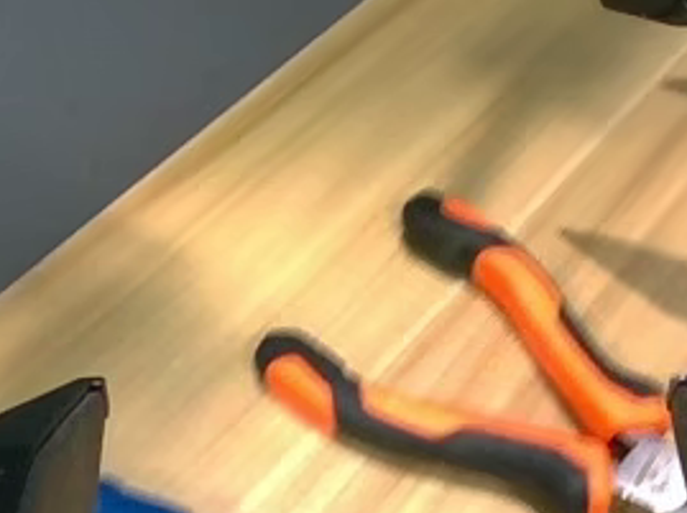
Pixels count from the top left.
Q: When you look at this picture and think about how far things are from the camera, which would you say is nearer, the point at 455,320 or the point at 60,470?
A: the point at 60,470
Q: is the camera less than 60 cm away from the point at 575,208
A: yes
Q: For this image, determine the depth of the point at 243,468. Roughly is fine.
A: 25 cm
Q: Depth reading at the point at 348,389? Roughly is fine.
A: 25 cm
Q: Is it more than 70 cm from the camera to the point at 371,116?
A: no
Q: Distance of the point at 346,509 from the lens? Roughly is fine.
A: 25 cm
